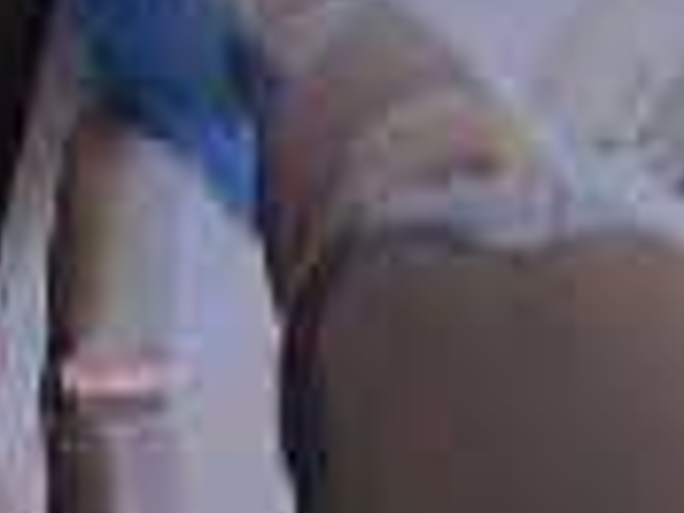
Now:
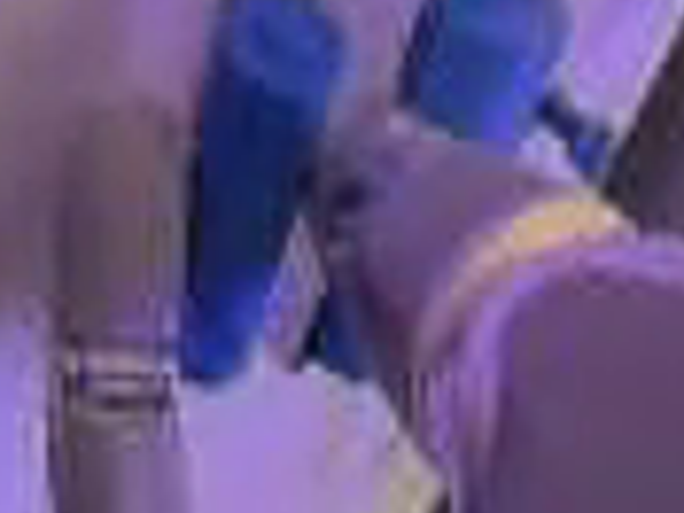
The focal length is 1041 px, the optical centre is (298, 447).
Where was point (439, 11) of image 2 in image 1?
out of view
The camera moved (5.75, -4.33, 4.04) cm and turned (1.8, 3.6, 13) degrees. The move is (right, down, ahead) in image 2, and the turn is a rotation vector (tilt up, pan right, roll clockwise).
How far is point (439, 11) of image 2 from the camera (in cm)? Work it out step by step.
In image 1: out of view, so can't triangulate
Depth ≈ 13.2 cm
